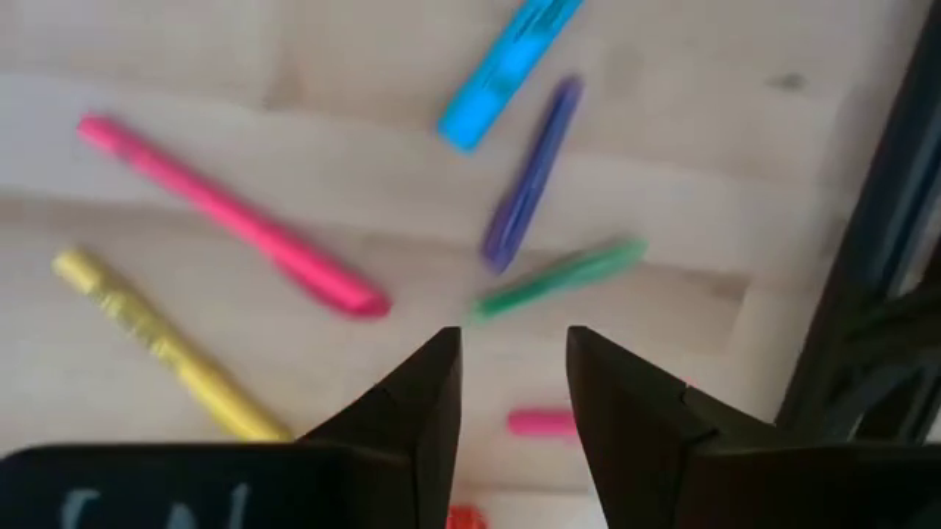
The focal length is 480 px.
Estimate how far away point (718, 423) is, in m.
0.063
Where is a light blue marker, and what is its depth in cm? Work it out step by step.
Position in the image: (485, 94)
Edges: (490, 53), (525, 79)
Span in the image = sqrt((525 - 490)^2 + (79 - 53)^2) = 44 px
Physical span ≈ 1.7 cm
Distance = focal length * physical span / span in the image = 480 * 1.7 / 44 = 18.5 cm
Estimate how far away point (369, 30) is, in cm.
18.8
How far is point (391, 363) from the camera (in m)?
0.233
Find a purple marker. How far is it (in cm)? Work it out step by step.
Position in the image: (518, 206)
Edges: (492, 267), (570, 77)
Span in the image = sqrt((570 - 492)^2 + (267 - 77)^2) = 205 px
Physical span ≈ 9.0 cm
Distance = focal length * physical span / span in the image = 480 * 9.0 / 205 = 21.1 cm
